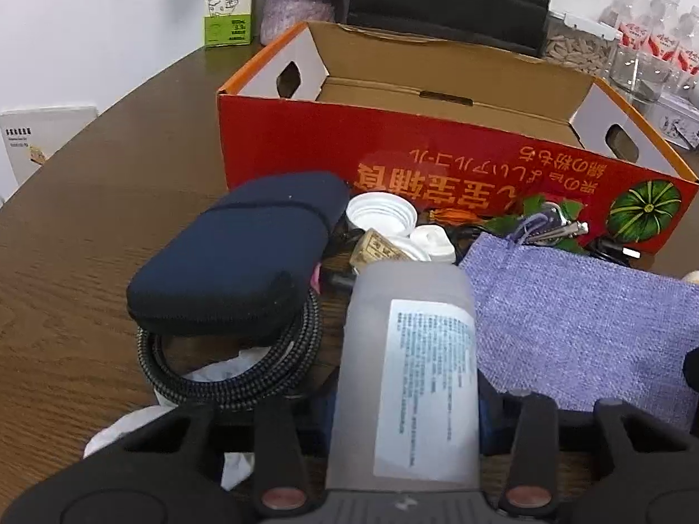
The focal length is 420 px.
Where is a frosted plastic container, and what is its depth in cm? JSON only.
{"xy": [400, 435], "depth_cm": 10.0}
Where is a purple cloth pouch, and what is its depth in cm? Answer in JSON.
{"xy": [574, 329], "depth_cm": 19.4}
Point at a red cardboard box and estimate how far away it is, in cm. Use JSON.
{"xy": [478, 129], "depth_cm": 22.3}
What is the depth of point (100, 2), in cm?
50.8
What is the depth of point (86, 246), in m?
0.207
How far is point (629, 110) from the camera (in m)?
0.341
